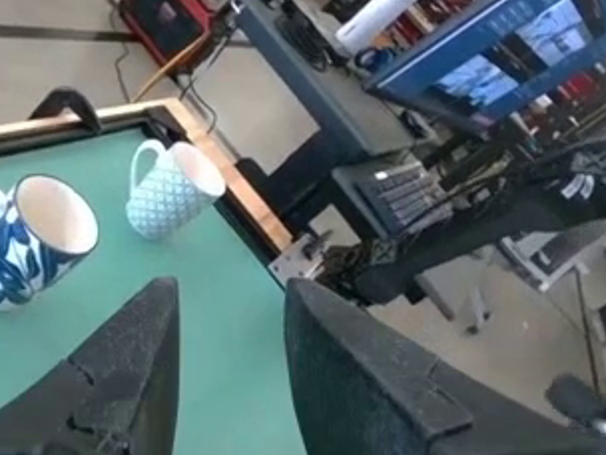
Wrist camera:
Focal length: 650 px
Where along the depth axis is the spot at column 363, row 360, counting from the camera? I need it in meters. 0.078 m
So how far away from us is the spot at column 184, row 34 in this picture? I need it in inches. 121.5 in
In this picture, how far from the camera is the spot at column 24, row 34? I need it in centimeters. 241.7 cm
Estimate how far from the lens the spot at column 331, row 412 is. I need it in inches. 3.4 in
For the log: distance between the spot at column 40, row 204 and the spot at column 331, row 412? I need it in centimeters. 47.7 cm
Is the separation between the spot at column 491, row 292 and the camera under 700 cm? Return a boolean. true
